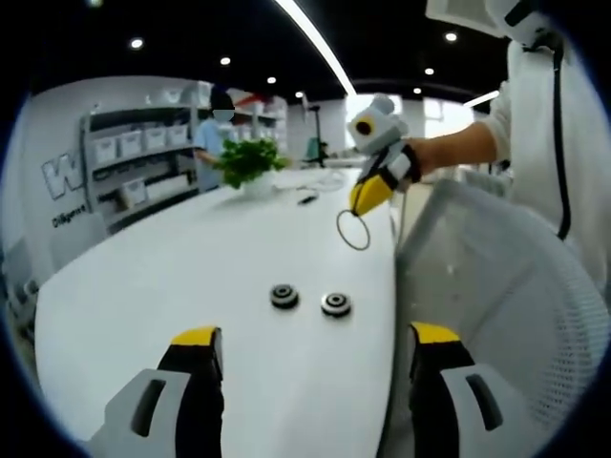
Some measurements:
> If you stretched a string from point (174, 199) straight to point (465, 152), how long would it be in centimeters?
316.9 centimeters.
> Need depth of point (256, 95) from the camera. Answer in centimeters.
368.9 centimeters.
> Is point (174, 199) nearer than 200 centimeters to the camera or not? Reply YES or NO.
NO.
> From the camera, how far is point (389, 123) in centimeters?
22.7 centimeters.
